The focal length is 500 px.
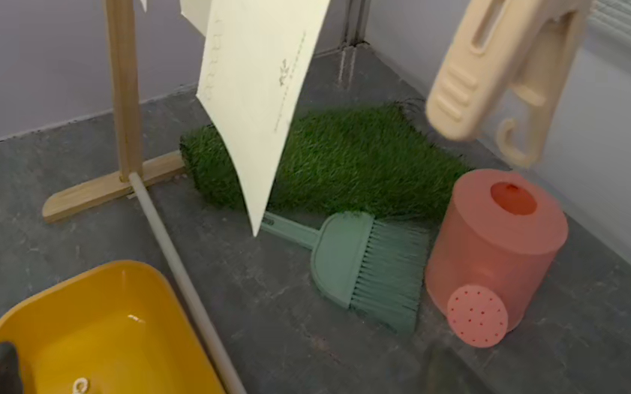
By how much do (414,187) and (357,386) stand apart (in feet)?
0.713

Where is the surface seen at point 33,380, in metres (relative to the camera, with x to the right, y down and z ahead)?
(-0.254, 0.153, 0.450)

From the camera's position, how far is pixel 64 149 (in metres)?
0.637

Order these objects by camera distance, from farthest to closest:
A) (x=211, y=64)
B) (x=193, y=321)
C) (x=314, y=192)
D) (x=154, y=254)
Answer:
(x=314, y=192) > (x=154, y=254) > (x=193, y=321) > (x=211, y=64)

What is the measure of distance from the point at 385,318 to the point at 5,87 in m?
0.565

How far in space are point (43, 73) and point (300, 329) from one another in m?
0.480

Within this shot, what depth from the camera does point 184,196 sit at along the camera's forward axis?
2.036ft

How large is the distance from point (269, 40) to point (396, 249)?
0.428 metres

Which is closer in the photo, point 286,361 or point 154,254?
point 286,361

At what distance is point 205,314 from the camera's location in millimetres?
518

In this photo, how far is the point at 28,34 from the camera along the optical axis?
0.609 metres

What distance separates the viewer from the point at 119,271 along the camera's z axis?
46.9cm

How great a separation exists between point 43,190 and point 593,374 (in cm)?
59.9

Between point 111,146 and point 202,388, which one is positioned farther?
point 111,146

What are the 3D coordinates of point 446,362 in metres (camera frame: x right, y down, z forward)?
(0.021, 0.025, 0.100)

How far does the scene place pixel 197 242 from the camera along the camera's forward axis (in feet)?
1.906

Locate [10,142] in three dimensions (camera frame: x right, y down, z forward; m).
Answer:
(-0.419, -0.064, 0.630)

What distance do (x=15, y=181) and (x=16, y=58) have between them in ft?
0.548

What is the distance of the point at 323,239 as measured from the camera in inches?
23.79

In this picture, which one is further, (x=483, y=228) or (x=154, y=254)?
(x=154, y=254)

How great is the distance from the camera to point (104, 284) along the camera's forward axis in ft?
1.536

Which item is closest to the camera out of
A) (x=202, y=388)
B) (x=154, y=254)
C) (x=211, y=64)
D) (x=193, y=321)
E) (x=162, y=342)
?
(x=211, y=64)

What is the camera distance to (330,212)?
631 millimetres
